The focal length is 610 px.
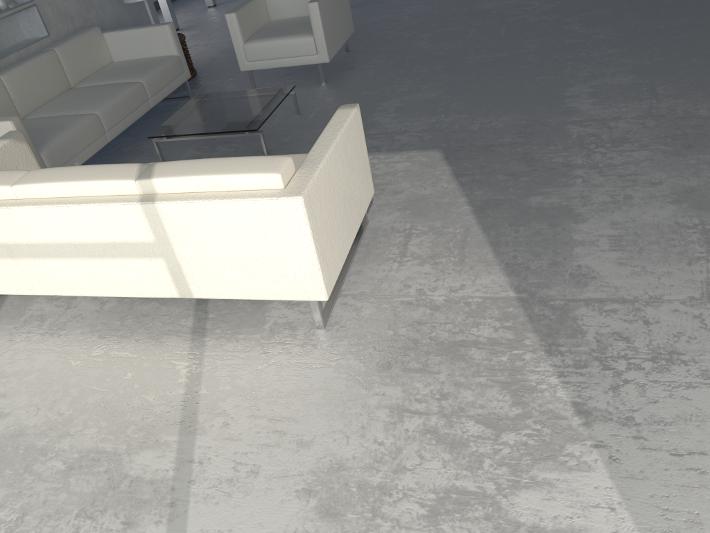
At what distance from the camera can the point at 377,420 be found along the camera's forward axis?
1.95 m

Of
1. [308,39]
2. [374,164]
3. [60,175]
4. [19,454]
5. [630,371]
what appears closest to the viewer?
[630,371]

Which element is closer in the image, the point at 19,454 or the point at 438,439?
the point at 438,439

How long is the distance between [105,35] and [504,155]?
11.3ft

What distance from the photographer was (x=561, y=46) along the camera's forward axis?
177 inches

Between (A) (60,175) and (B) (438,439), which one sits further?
(A) (60,175)

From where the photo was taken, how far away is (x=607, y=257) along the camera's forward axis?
2418mm

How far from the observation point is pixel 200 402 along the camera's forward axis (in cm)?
216

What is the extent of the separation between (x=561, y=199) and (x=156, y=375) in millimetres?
1907

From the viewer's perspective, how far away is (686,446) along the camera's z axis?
1690 millimetres

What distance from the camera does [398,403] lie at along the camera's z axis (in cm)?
200

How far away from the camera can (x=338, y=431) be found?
76.6 inches

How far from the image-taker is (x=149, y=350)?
2.45 m

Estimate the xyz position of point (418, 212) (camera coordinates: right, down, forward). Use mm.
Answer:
(304, -257, 2946)

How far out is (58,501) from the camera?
1.91 meters

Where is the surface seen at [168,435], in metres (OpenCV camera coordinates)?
(-0.62, 0.57, 2.06)

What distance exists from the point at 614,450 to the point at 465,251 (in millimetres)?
1098

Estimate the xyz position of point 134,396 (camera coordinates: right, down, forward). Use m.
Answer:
(-0.80, 0.47, 2.24)

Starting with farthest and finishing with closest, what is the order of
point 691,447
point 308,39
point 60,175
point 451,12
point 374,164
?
point 451,12 > point 308,39 > point 374,164 > point 60,175 > point 691,447

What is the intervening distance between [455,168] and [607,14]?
2711 millimetres

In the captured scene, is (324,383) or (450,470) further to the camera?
(324,383)

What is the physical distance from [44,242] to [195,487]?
1206mm

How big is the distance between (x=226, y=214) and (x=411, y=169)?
1.46 meters
